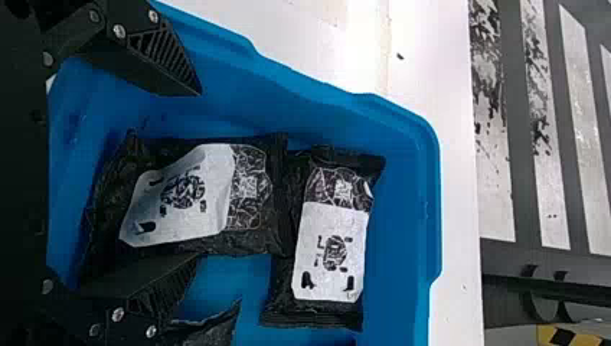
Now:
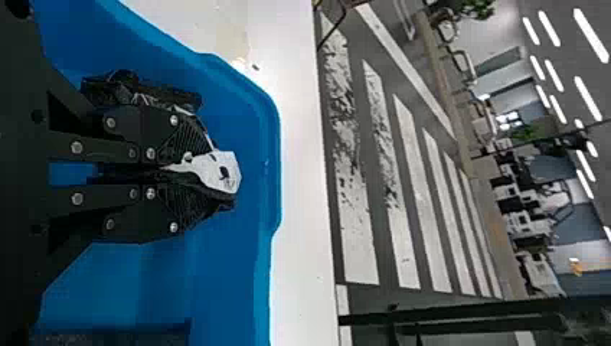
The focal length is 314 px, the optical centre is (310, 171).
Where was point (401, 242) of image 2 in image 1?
[549, 196]
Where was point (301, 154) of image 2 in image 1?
[450, 150]
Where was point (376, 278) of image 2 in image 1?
[513, 235]
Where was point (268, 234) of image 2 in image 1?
[426, 285]
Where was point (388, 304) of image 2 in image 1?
[525, 264]
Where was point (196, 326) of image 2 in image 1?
out of view
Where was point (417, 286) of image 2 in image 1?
[566, 246]
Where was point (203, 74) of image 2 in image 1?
[361, 116]
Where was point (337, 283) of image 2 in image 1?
hidden
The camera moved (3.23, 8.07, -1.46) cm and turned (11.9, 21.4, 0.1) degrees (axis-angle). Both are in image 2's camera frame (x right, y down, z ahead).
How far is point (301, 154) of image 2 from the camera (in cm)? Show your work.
Match in image 1: (450, 150)
Lens distortion: small
Without the rotation = (450, 150) rotated by (-11.9, -21.4, -0.1) degrees = (325, 215)
Shift in y = 215 - 154 = 61 px
Pixels from centre = 215 - 171 = 44 px
Depth = (focal length * move down - pixels from centre * move ahead) / shift = (314 * 8.07 - 44 * (-1.46)) / 61 = (2533.98 - (-64.24)) / 61 = 2598.22 / 61 = 42.6 cm
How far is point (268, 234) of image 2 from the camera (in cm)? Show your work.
Match in image 1: (426, 285)
Lens distortion: small
Without the rotation = (426, 285) rotated by (-11.9, -21.4, -0.1) degrees = (309, 356)
Shift in y = 356 - 234 = 122 px
Pixels from centre = 356 - 171 = 185 px
Depth = (focal length * move down - pixels from centre * move ahead) / shift = (314 * 8.07 - 185 * (-1.46)) / 122 = (2533.98 - (-270.1)) / 122 = 2804.08 / 122 = 23.0 cm
